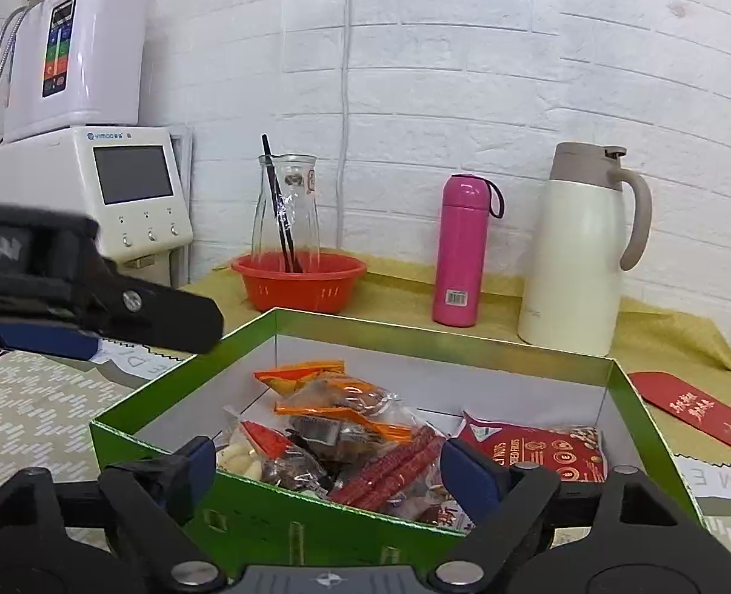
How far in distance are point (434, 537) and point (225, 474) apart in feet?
0.26

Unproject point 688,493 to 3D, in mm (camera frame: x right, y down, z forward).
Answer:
(146, 82, 148)

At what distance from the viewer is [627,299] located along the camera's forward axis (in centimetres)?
57.6

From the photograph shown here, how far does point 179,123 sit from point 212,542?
2.548 ft

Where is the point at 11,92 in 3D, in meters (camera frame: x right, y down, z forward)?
(-0.657, -0.412, 0.599)

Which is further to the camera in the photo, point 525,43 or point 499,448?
point 525,43

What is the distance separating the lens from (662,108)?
1.659 feet

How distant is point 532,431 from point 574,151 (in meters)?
0.36

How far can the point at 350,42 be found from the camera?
2.064 feet

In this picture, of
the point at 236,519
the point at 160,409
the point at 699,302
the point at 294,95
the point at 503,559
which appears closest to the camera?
the point at 503,559

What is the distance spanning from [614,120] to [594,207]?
0.18 meters

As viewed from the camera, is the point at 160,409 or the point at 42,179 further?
the point at 42,179

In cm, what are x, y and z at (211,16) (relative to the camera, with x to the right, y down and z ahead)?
(-26.9, -52.6, 68.3)

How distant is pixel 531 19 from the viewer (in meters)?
0.54

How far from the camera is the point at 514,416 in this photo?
1.081ft

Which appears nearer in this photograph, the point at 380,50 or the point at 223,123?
the point at 380,50

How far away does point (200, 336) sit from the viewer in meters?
0.14

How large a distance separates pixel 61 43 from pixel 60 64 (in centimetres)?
4.0

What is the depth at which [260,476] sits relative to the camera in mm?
189

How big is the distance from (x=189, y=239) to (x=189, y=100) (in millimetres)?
263

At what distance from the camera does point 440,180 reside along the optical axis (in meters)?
0.64

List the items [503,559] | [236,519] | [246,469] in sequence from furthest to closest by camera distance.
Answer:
[246,469] → [236,519] → [503,559]

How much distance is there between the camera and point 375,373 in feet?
1.16
